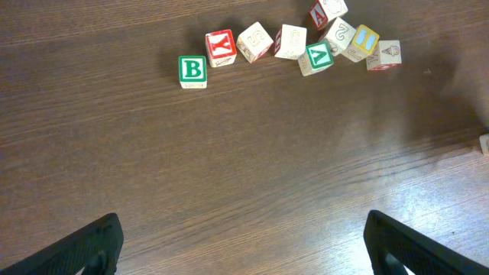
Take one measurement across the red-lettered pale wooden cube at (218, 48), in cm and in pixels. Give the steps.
Actual size ≈ 3.1 cm
Edges: (207, 51), (234, 45)
Size in pixels = sqrt((234 - 207)^2 + (51 - 45)^2) = 28 px
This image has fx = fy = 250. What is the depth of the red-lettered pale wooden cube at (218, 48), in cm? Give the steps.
Depth = focal length * actual size / size in pixels = 250 * 3.1 / 28 = 27.7 cm
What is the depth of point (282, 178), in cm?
31.9
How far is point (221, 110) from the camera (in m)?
0.31
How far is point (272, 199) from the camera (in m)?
0.32
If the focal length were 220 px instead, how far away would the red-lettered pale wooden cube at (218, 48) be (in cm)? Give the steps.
Depth = focal length * actual size / size in pixels = 220 * 3.1 / 28 = 24.4 cm
